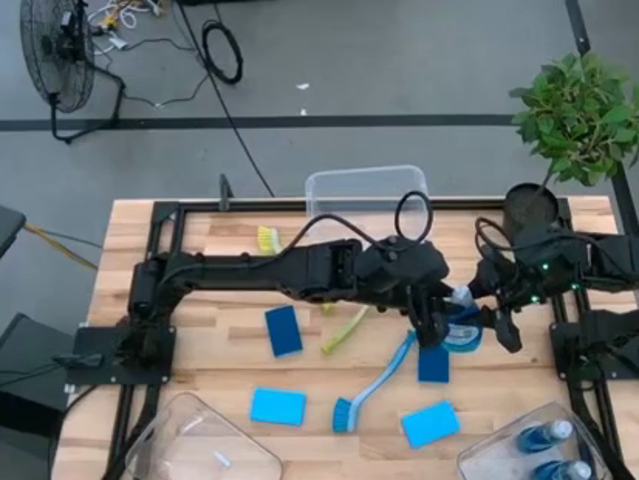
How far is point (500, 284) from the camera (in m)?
0.70
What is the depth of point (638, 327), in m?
0.85
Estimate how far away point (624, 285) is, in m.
0.67
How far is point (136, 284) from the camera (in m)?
0.70
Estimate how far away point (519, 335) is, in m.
0.74
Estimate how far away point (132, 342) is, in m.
0.88
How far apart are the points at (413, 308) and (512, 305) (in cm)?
15.6
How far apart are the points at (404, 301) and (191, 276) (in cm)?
29.8
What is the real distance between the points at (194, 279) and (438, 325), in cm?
33.5
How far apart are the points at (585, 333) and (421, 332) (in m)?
0.41
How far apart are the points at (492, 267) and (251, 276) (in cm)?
34.1
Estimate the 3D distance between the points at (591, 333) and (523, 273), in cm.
27.0
